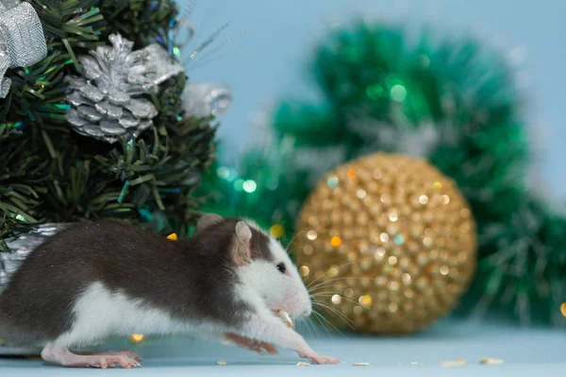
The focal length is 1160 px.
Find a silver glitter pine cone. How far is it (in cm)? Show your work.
Position in the image: (118, 90)
Edges: (76, 131), (159, 46)
Size in the image = sqrt((159 - 76)**2 + (131 - 46)**2) = 119 px
Actual size ~ 4.4 cm
Distance = focal length * actual size / size in the image = 1160 * 4.4 / 119 = 42.9 cm
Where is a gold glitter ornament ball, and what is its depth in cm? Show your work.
Position in the image: (386, 244)
Edges: (303, 276), (471, 214)
Size in the image = sqrt((471 - 303)**2 + (276 - 214)**2) = 179 px
Actual size ~ 8.0 cm
Distance = focal length * actual size / size in the image = 1160 * 8.0 / 179 = 51.8 cm
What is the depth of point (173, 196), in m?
0.454
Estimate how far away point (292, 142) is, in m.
0.598
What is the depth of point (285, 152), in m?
0.594
